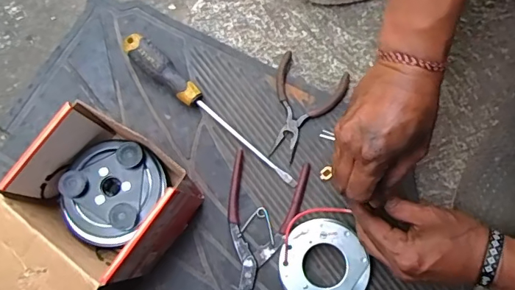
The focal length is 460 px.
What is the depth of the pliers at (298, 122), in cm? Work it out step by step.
Edge pixels: (346, 72), (268, 156)
Actual span across the view ≈ 13.4 cm
Span in the image = √((346 − 268)² + (156 − 72)²) = 115 px
Depth = focal length × actual span ÷ span in the image = 460 × 13.4 ÷ 115 = 53.6 cm
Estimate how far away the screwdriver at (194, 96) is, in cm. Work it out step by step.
Edge pixels: (130, 34), (293, 187)
Actual span across the view ≈ 25.8 cm
Span in the image = √((293 − 130)² + (187 − 34)²) = 224 px
Depth = focal length × actual span ÷ span in the image = 460 × 25.8 ÷ 224 = 53.0 cm
